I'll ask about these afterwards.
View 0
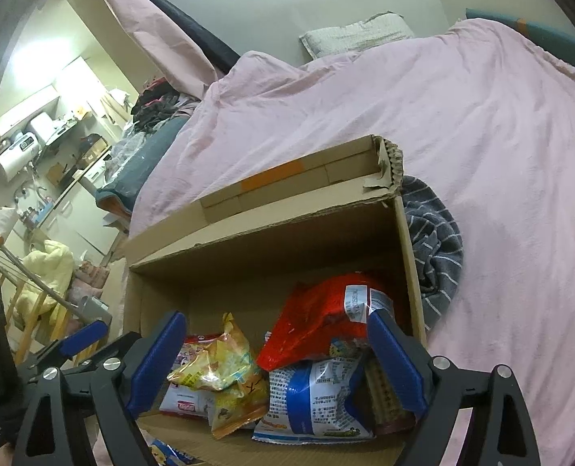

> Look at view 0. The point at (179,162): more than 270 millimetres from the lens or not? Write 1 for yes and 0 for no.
1
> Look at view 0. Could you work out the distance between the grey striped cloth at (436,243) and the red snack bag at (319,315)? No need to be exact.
139 millimetres.
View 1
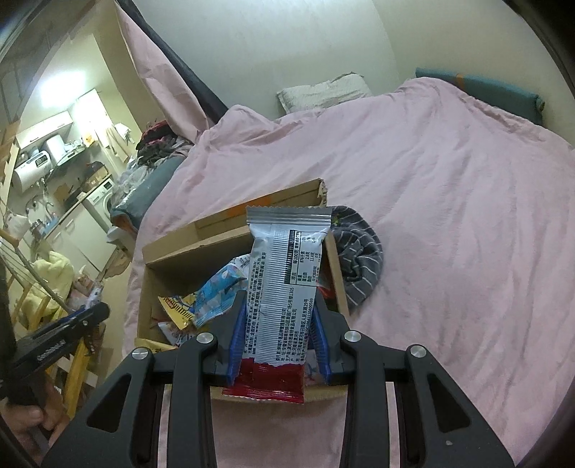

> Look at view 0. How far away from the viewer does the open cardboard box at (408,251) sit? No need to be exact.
125 millimetres.
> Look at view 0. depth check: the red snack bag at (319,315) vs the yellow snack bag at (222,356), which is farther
The yellow snack bag.
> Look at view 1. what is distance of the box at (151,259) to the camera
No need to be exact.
320 millimetres.
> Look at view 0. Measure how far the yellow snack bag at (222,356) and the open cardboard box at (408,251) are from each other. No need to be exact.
165 millimetres.
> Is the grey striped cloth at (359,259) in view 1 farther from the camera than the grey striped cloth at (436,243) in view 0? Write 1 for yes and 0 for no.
1
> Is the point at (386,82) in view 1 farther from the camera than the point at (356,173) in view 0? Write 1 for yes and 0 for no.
1
